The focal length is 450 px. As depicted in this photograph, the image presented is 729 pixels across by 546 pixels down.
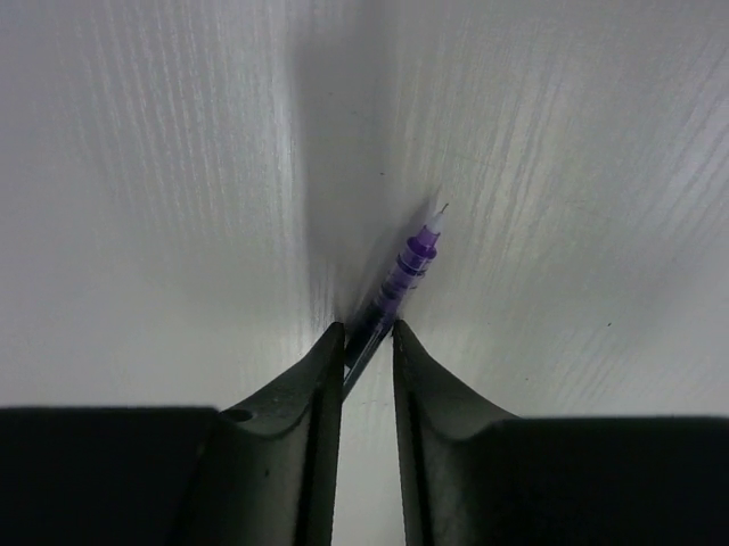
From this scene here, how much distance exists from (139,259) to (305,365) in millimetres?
69

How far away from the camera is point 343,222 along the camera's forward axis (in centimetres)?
12.5

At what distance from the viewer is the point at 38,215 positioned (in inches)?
5.03

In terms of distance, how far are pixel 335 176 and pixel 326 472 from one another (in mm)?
72

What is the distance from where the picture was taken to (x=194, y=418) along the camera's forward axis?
3.8 centimetres

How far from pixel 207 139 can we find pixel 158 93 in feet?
0.048

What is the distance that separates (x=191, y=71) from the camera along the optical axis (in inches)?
4.00

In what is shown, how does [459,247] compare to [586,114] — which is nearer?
[586,114]

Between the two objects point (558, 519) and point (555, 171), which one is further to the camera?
point (555, 171)

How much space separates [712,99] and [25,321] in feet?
0.704

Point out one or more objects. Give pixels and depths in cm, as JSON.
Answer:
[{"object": "dark pen", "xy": [400, 279], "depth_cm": 13.6}]

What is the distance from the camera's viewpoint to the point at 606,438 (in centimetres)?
3.4

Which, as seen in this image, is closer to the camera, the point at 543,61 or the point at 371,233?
the point at 543,61

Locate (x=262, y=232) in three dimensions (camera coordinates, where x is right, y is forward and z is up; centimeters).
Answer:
(-3.1, 12.9, 1.2)

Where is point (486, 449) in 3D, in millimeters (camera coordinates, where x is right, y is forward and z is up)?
(10, 40, -16)

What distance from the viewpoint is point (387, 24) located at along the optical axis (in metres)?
0.094

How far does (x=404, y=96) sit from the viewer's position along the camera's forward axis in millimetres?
103

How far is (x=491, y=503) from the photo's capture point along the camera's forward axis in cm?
3.9
